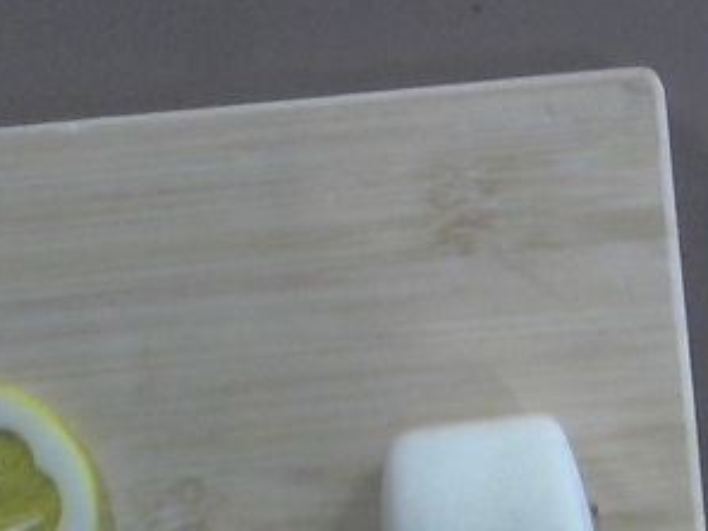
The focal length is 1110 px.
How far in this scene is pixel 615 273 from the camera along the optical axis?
0.719ft

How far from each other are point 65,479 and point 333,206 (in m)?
0.07

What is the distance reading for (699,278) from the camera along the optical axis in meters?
0.23

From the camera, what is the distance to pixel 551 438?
19.4cm

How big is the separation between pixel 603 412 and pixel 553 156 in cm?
5.2

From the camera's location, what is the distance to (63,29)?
0.25m

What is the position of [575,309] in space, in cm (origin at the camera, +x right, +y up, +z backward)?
(4.4, -0.9, -21.9)

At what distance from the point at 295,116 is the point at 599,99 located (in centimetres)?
6.1

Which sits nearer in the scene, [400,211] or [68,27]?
[400,211]

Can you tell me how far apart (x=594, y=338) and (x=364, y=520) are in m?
0.06

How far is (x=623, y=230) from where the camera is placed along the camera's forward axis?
0.721 feet

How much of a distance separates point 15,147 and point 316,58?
6.4 cm

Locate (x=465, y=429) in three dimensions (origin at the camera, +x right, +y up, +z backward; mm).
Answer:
(20, -30, -202)

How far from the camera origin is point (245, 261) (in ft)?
0.74

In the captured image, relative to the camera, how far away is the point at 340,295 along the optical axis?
224 mm

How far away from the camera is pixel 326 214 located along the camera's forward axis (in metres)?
0.23

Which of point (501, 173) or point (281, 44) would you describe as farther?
point (281, 44)

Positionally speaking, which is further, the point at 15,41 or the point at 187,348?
the point at 15,41

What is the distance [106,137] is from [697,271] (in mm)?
125

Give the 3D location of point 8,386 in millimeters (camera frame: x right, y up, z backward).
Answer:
(-69, -24, -228)

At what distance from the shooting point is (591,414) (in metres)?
0.22
